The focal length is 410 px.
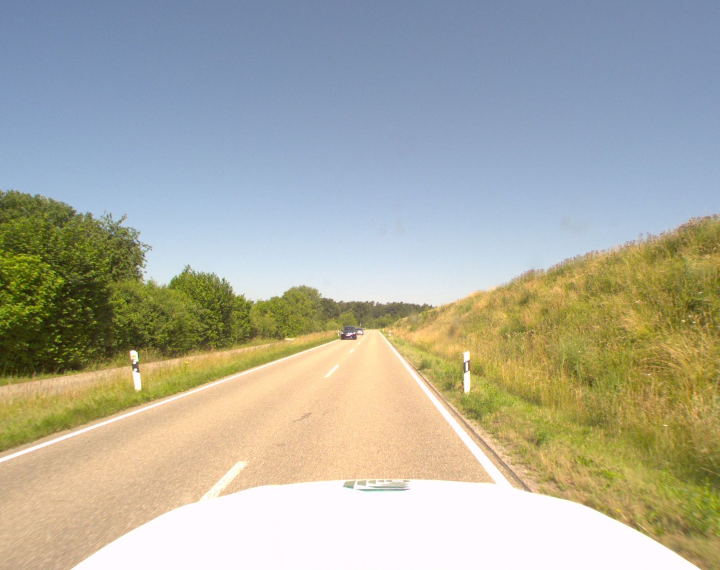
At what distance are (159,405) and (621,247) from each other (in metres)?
18.3

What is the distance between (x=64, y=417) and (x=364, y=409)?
4.79m

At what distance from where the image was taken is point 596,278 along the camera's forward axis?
16.3 m

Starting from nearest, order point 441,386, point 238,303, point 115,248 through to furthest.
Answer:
point 441,386 < point 115,248 < point 238,303

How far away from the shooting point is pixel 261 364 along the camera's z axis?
54.1ft

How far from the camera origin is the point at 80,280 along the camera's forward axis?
681 inches

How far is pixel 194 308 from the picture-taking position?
28924mm

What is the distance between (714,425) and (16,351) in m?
20.7

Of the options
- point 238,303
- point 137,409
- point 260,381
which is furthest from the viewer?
point 238,303

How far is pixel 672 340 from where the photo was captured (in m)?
7.75

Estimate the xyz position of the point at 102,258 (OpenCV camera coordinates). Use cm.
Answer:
(-1113, -104, 1826)

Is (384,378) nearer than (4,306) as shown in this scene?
Yes

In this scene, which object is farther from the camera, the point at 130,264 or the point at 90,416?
the point at 130,264

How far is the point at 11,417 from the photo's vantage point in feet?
23.0

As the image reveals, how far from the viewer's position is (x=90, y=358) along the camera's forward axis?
1930 centimetres

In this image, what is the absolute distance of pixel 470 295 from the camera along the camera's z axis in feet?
140

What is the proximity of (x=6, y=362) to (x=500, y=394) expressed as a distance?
1669 cm

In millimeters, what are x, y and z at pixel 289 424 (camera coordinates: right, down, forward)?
(-1107, 2170, 6300)

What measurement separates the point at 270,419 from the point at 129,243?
3451 cm

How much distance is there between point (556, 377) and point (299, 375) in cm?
730

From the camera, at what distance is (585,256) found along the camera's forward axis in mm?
21615

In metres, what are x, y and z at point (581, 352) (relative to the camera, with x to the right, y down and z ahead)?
(5.17, 1.55, 9.30)

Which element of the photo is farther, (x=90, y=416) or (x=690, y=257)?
(x=690, y=257)
